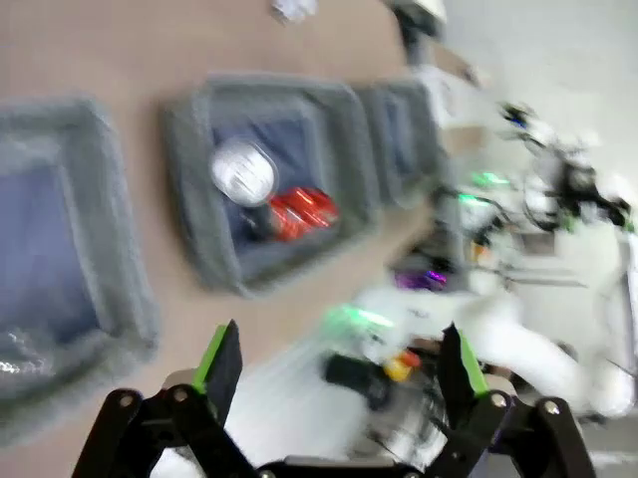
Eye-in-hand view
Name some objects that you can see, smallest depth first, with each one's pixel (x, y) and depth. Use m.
gray fabric storage bin: [78, 311]; 0.275 m
round silver lid: [242, 171]; 0.308 m
red packaged item: [288, 216]; 0.446 m
gray fabric storage bin: [315, 132]; 0.545 m
gray fabric storage bin: [403, 129]; 0.806 m

